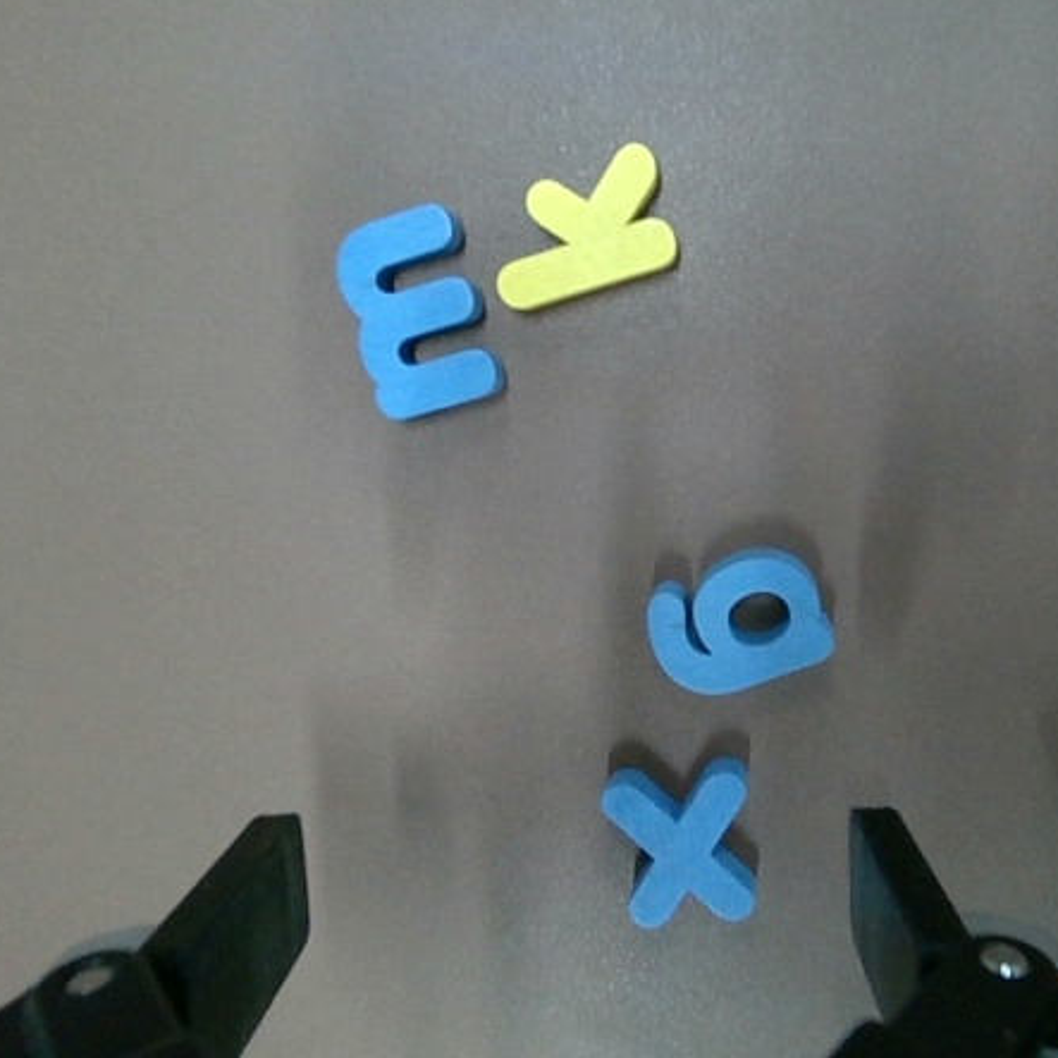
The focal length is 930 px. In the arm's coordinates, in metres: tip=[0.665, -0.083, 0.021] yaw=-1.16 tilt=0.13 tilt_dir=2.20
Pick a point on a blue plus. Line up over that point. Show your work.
Blue plus: pixel (679, 837)
Going straight down, the gripper lands at: (600, 767)
Error right in the image: about 0.016 m
Error up in the image: about -0.011 m
Image right, in the arm's axes = (cos(yaw), sin(yaw)) = (cos(-1.16), sin(-1.16)) = (0.399, -0.917)
Image up, in the arm's axes = (-sin(yaw), cos(yaw)) = (0.917, 0.399)
Move = error right * image right + error up * image up = 0.016 * (0.399, -0.917) + (-0.011) * (0.917, 0.399) = (-0.004, -0.019) m
New position = tip + move = (0.665, -0.083) + (-0.004, -0.019) = (0.661, -0.102) m
Length of the move = sqrt((-0.004)^2 + (-0.019)^2) = 0.019 m
Already lined up (within 0.02 m)? 0.019 < 0.02, so yes
